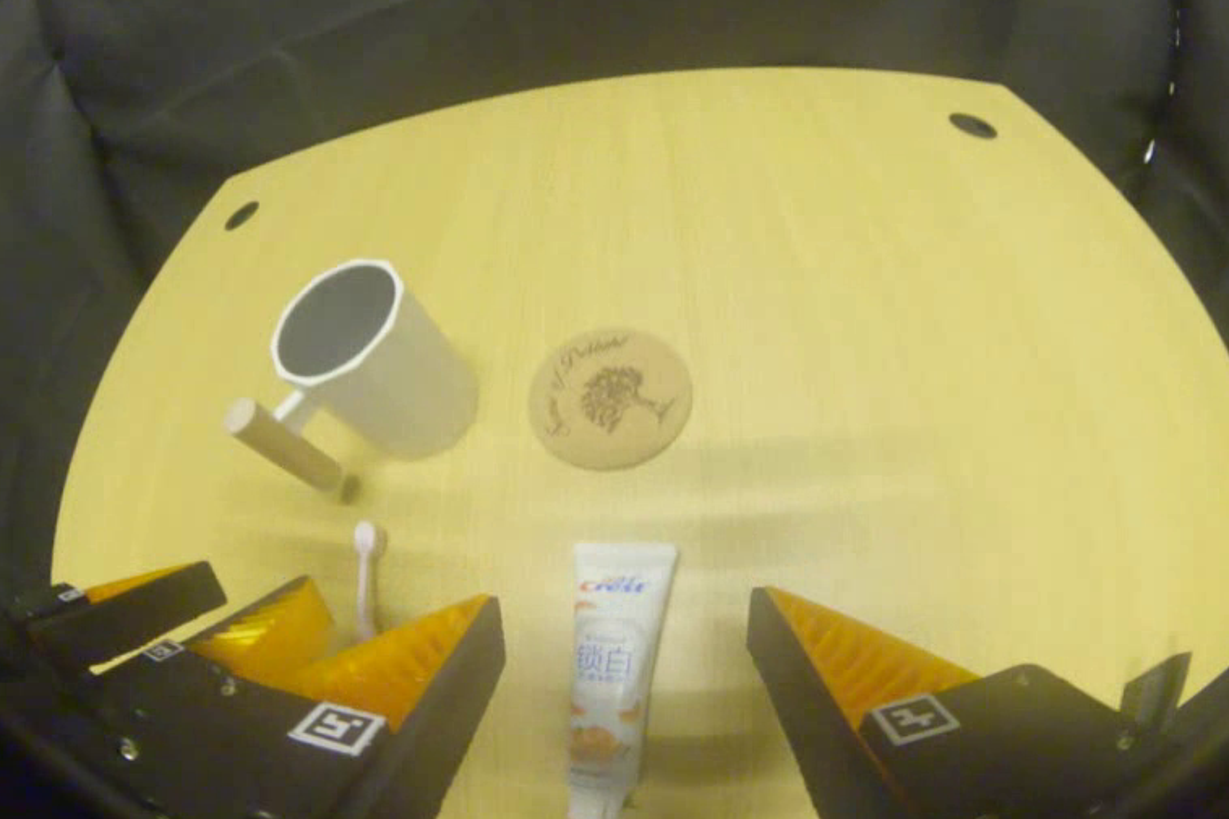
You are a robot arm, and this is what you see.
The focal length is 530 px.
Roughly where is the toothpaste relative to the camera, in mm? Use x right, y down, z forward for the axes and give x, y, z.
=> [9, 87, 242]
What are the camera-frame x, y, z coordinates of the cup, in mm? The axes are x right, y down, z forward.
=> [-104, -20, 221]
